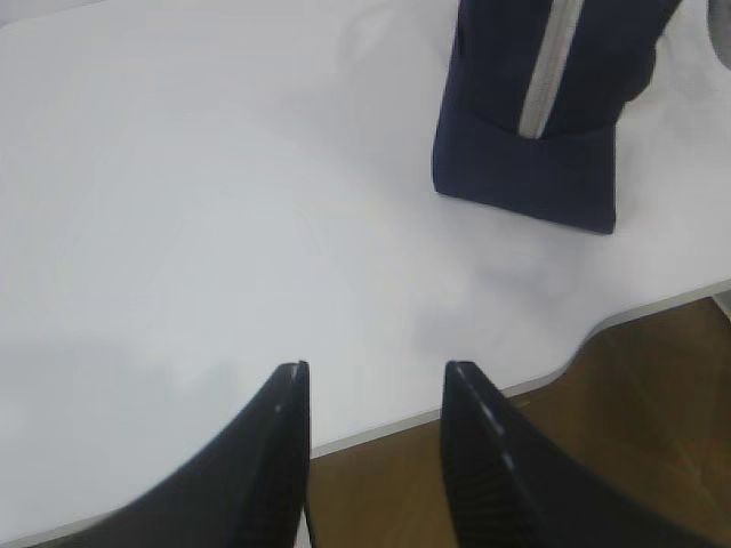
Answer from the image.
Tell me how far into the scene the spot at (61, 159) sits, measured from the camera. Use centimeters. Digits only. 49.1
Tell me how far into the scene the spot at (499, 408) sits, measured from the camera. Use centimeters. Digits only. 9.5
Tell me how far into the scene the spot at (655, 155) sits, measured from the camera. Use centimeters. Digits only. 44.6
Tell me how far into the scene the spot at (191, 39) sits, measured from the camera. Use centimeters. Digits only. 59.4
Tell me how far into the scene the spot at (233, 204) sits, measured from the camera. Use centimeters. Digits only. 44.4
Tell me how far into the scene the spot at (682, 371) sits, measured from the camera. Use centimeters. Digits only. 104.6
